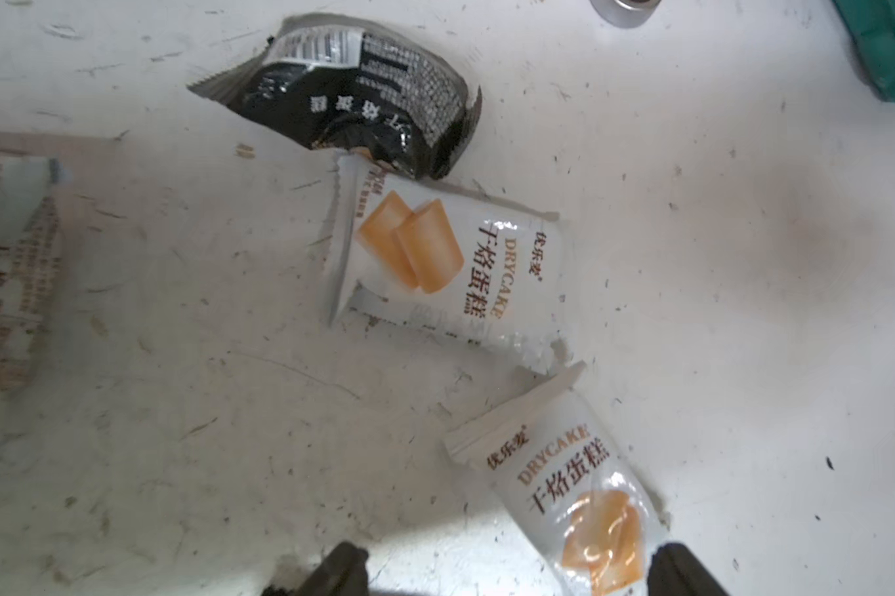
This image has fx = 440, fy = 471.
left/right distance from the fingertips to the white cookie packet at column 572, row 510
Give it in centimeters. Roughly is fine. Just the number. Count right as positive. 2
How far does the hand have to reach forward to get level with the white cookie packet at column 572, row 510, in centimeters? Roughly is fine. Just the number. 4
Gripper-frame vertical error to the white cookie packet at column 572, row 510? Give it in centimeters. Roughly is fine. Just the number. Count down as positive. 3
